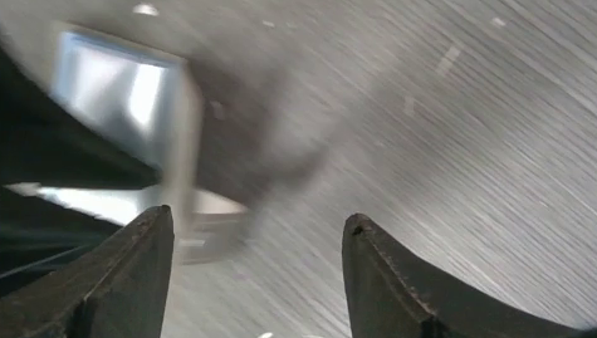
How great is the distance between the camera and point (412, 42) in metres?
0.245

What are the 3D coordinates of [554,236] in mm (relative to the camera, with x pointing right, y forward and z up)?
(112, 245, -30)

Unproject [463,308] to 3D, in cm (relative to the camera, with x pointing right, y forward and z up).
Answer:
(2.5, 8.3, -2.1)

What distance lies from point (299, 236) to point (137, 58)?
0.414 ft

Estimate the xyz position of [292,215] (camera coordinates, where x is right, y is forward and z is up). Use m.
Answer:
(-0.003, 0.277, -0.023)

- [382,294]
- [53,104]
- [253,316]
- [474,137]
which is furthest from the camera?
[253,316]

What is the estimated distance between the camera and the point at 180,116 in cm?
28.0

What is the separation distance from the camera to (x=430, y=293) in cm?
9.0

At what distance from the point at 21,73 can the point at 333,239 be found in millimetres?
160

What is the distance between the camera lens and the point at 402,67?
0.814 feet

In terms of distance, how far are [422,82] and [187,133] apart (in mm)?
121

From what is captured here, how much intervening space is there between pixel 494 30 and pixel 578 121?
0.052 meters

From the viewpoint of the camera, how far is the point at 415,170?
0.256 m

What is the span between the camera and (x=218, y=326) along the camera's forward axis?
0.302 m

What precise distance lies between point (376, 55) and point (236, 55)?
0.069 metres

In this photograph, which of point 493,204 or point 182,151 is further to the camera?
point 182,151

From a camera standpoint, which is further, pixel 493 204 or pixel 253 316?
pixel 253 316

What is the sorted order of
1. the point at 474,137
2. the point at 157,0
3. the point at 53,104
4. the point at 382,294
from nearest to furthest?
the point at 382,294, the point at 53,104, the point at 474,137, the point at 157,0

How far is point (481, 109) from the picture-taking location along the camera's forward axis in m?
0.243

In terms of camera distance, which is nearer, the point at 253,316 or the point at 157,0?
the point at 157,0

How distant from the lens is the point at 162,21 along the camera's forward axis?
0.904ft

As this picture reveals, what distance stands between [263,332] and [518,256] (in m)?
0.135

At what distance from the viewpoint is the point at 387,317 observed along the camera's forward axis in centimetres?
9.7
